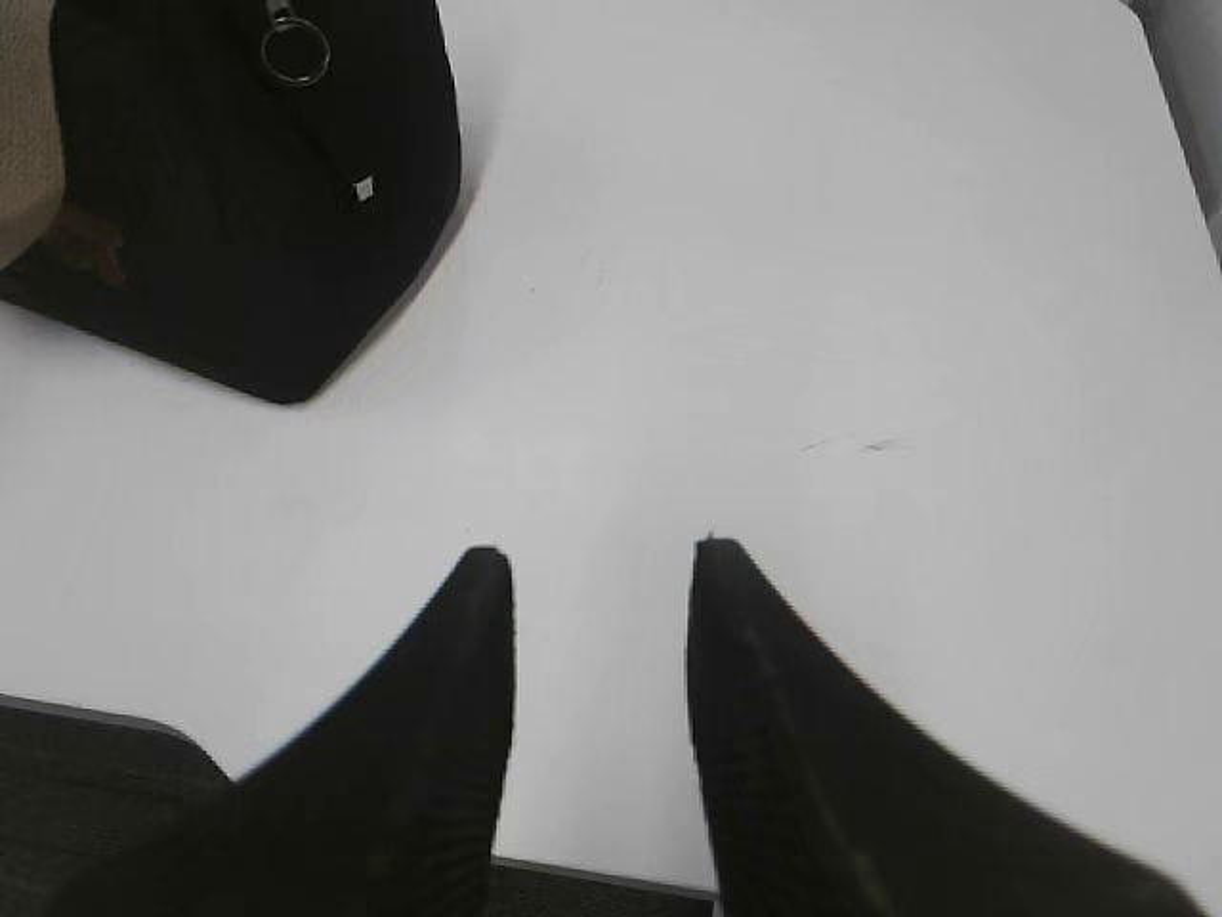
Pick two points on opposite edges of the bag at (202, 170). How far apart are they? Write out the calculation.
Actual size ≈ 17.0 cm
Endpoints: (64, 142), (450, 221)
Size in pixels = sqrt((450 - 64)^2 + (221 - 142)^2) = 394 px
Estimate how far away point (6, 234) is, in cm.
35.7
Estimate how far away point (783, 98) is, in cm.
54.2
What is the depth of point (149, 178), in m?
0.328
